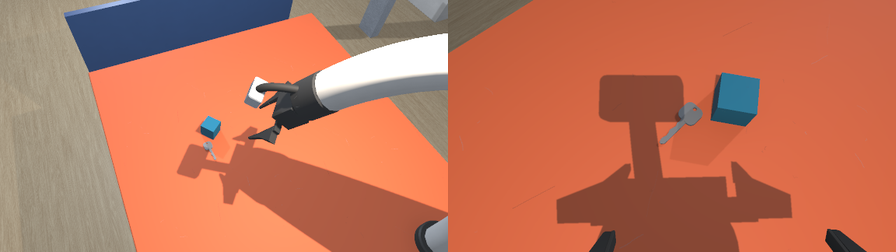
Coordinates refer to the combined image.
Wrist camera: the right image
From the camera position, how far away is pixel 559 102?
28.5cm

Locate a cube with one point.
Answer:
[735, 99]

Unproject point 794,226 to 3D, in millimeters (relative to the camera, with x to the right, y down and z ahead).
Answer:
(115, 94, 257)

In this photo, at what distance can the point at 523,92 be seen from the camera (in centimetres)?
28.7

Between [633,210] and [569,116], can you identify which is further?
[569,116]

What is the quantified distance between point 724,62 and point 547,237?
249 mm

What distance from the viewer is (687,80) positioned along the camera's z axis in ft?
0.981

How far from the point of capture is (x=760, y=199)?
26.4 cm

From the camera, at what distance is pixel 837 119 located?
0.959 ft

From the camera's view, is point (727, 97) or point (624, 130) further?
point (624, 130)

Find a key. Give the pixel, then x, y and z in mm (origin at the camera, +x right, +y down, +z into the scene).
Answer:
[685,118], at (14, -8, 282)

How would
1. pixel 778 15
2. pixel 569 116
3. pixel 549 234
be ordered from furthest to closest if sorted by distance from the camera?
pixel 778 15
pixel 569 116
pixel 549 234

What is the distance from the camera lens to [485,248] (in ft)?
0.791

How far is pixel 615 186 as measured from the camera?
0.859 feet

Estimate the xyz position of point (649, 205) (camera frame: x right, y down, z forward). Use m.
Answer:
(-0.021, 0.075, 0.258)

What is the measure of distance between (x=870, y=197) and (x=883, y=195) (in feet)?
0.043

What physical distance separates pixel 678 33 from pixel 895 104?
252 mm

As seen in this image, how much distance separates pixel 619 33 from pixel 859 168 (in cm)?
29.2

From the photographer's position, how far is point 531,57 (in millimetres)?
300
